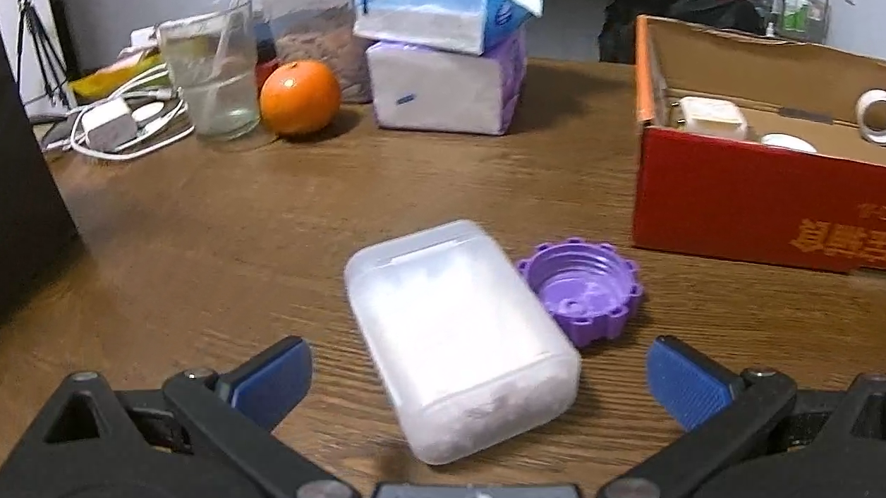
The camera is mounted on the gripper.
**Question:** Which is nearer to the camera, would you say: the frosted plastic case at (x=459, y=348) or the purple cap at (x=579, y=291)?
**Answer:** It looks like the frosted plastic case is nearer.

**Question:** Find the true width of the frosted plastic case at (x=459, y=348).
**Answer:** About 6.3 centimetres, judging by the image.

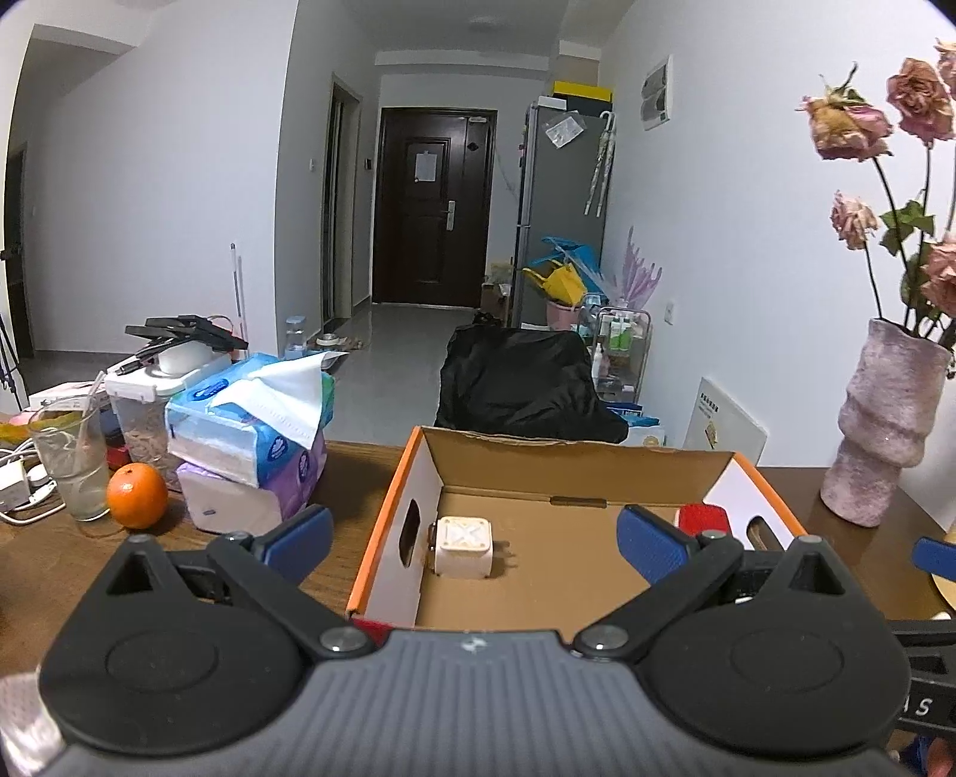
**Question:** Which is nearer to the camera, would you say: the charger at (x=462, y=545) or the box at (x=383, y=538)?
**Answer:** It looks like the box is nearer.

**Question:** Find the true width of the charger at (x=462, y=545).
**Answer:** About 4.2 centimetres, judging by the image.

